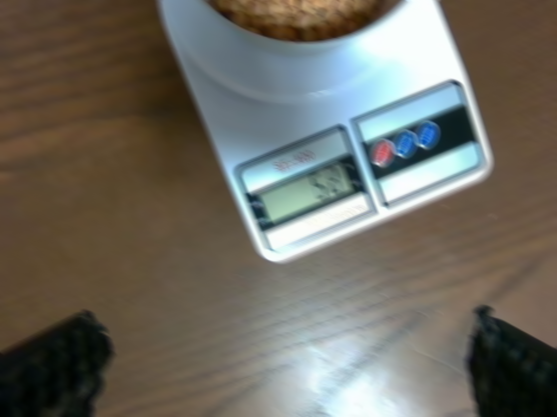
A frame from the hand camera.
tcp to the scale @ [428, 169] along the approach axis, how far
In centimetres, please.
14.4 centimeters
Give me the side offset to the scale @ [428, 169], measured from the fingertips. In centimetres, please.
right 8.3 centimeters
